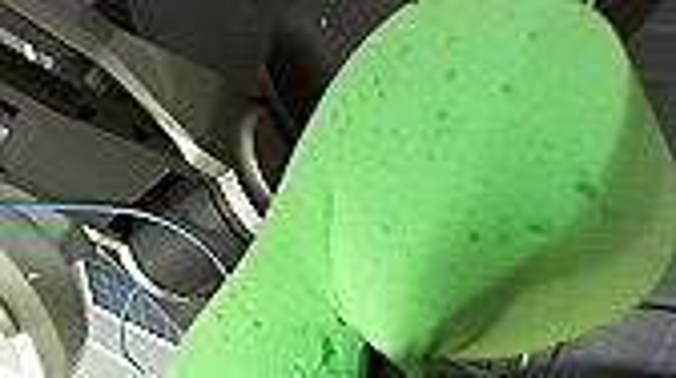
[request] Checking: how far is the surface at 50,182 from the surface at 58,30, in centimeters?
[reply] 10.1 cm
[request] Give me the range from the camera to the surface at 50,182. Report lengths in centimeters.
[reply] 23.7 cm
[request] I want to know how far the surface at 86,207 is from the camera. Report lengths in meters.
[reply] 0.249 m
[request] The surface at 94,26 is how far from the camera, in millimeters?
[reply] 211 mm
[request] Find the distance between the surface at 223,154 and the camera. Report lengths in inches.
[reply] 8.7 in
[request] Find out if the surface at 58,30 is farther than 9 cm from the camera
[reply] yes
